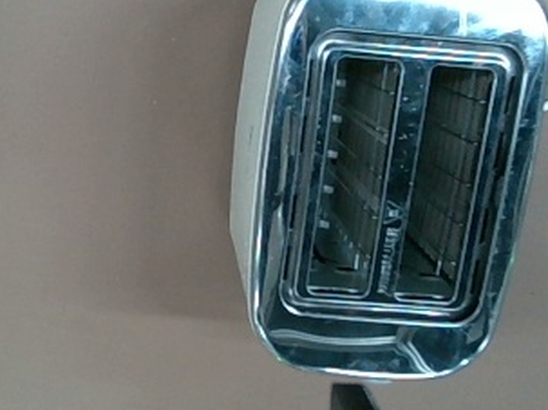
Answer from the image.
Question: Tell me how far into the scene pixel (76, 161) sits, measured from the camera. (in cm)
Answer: 55.6

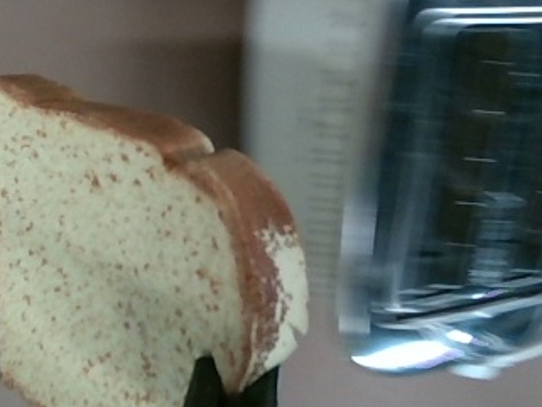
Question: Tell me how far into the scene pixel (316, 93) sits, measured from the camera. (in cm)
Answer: 31.1

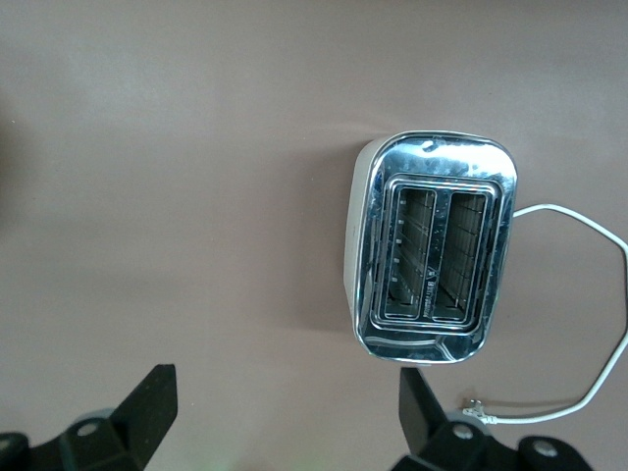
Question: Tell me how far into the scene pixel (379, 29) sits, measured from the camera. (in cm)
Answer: 50.8

